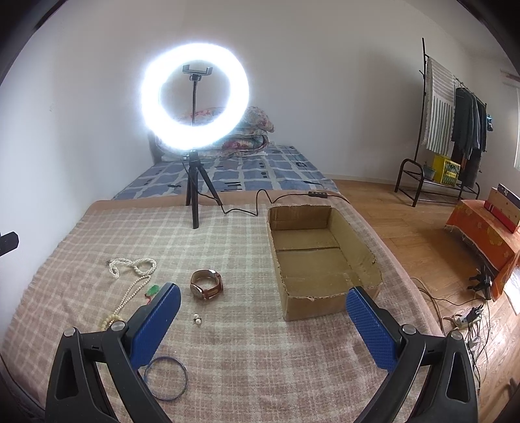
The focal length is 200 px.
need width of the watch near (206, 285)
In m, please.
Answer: Approximately 0.058m
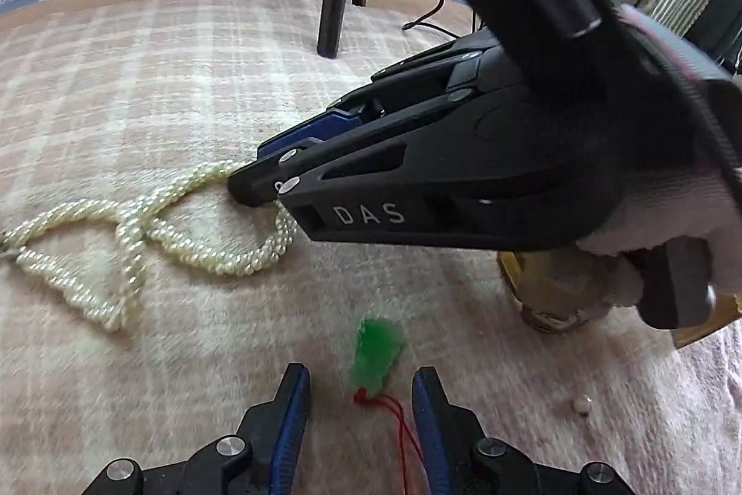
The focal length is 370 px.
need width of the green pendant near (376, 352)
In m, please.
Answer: Approximately 0.016m
